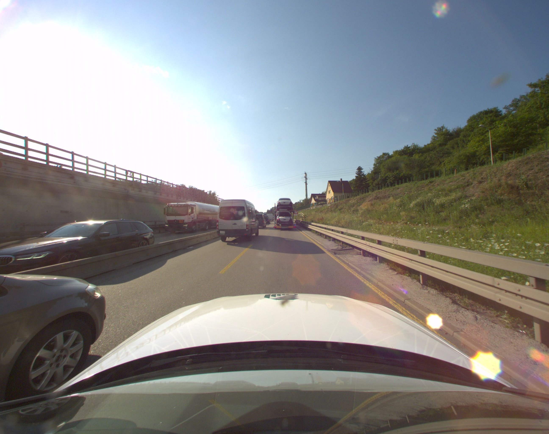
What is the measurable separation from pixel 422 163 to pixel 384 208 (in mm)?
31102

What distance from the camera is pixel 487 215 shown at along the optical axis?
11906 millimetres

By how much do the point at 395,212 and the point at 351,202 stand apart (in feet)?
53.3

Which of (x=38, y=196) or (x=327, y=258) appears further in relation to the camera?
(x=38, y=196)

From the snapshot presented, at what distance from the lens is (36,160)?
42.6 feet

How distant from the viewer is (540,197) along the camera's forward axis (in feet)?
37.2

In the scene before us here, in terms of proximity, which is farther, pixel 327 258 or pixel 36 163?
pixel 36 163

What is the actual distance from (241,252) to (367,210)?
73.4 ft

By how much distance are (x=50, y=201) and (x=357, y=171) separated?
75523mm

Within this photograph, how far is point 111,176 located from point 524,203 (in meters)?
30.3

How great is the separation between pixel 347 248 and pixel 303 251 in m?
2.14

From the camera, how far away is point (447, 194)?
18.0m

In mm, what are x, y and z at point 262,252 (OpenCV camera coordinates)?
(-705, 1587, 9126)

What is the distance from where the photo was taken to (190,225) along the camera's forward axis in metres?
20.5

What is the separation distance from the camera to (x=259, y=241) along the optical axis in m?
12.8

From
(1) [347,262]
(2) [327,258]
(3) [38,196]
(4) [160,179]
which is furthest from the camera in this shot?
(4) [160,179]

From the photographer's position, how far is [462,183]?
18.1 meters

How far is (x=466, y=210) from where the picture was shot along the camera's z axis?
14.2 m

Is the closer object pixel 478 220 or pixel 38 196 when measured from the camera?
pixel 478 220

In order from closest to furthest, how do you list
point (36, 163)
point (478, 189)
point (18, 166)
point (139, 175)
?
1. point (18, 166)
2. point (36, 163)
3. point (478, 189)
4. point (139, 175)

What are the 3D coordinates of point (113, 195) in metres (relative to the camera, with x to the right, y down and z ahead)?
(-15.61, -1.90, 19.47)

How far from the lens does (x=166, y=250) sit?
29.4ft

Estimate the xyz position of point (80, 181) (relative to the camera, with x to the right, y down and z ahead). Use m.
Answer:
(-15.32, -2.62, 15.92)
